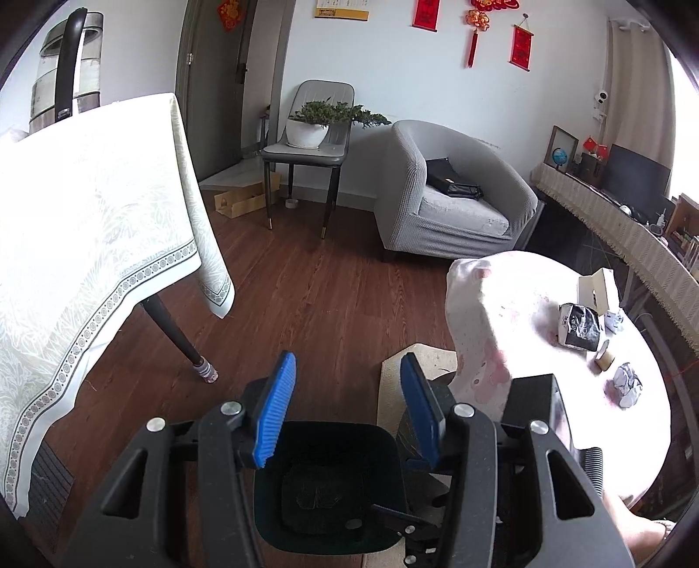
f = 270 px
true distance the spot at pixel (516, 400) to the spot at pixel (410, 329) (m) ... 0.872
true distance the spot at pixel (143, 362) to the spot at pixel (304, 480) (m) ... 0.627
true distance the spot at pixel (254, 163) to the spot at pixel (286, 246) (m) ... 1.696
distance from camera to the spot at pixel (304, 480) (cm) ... 50.9
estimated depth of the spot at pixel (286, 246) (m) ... 1.280
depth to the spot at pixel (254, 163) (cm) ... 241.3
